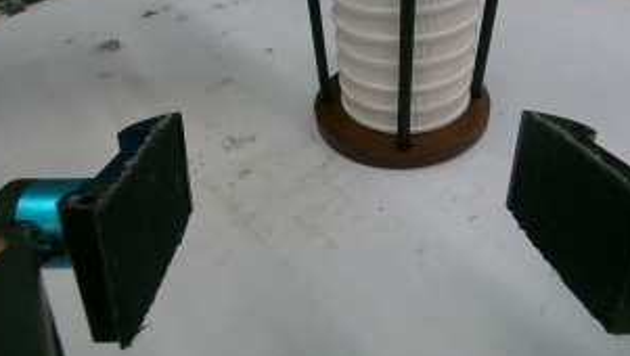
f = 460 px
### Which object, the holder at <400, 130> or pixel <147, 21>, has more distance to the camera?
pixel <147, 21>

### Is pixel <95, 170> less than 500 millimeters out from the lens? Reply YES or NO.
YES.

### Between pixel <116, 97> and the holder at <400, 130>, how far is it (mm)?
227

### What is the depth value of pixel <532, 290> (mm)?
192

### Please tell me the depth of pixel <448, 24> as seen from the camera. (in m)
0.214

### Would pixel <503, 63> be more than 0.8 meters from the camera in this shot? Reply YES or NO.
NO.

